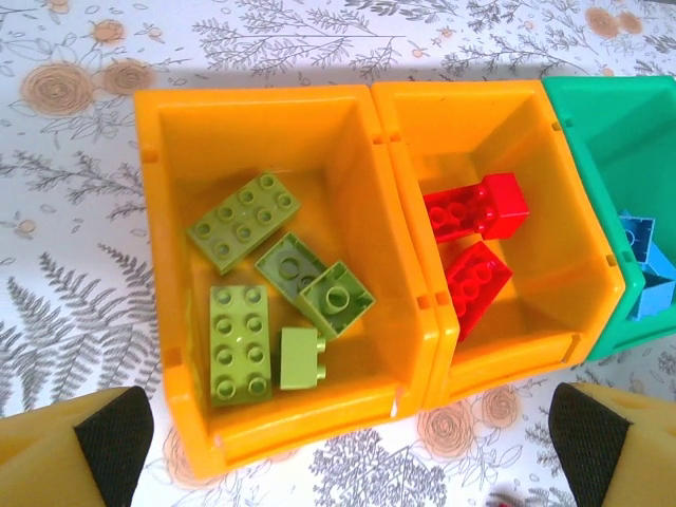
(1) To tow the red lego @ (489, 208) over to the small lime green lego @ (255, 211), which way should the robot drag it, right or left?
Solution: left
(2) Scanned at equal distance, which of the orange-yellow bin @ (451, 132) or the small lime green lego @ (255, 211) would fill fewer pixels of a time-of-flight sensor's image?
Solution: the small lime green lego
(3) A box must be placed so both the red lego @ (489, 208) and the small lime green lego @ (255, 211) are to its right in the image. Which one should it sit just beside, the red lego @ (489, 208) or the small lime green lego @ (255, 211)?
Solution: the small lime green lego
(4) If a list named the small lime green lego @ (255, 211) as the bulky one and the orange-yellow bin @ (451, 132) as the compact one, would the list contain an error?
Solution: yes
